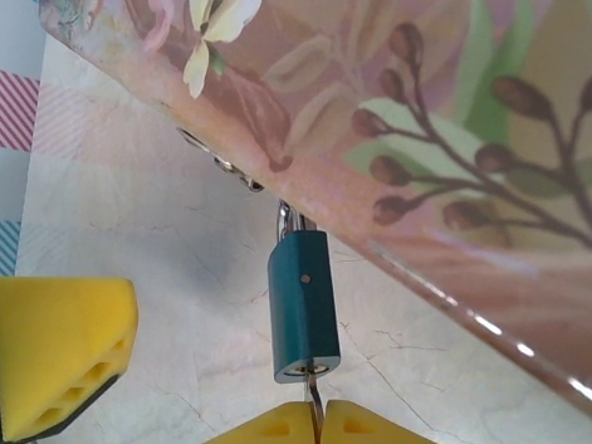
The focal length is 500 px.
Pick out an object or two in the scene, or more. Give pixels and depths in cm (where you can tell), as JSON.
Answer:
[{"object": "blue padlock", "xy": [303, 305], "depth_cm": 9.0}, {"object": "pink illustrated tin", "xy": [515, 130]}, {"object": "key", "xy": [314, 395]}]

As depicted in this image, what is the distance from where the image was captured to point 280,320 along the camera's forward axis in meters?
0.093

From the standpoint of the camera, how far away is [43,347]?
0.161 metres

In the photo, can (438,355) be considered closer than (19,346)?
Yes

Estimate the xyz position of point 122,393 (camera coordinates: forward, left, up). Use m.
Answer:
(0.309, 0.109, -0.108)

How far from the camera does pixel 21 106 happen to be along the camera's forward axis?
1.995ft

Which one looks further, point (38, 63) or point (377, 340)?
point (38, 63)

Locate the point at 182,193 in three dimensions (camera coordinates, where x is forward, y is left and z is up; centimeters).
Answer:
(27.4, 6.2, 1.6)

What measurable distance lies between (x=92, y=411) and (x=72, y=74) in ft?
0.976

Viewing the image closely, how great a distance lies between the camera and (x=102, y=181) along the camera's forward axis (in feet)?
1.224

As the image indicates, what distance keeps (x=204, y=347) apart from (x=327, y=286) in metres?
0.164

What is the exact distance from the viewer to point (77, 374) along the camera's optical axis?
0.156m

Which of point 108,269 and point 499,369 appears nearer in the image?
point 499,369

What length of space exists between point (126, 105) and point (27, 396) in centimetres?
24.0

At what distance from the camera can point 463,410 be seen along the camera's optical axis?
0.442 ft

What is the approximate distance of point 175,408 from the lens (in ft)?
0.841

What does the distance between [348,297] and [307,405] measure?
8.7 centimetres

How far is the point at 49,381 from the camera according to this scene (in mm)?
157
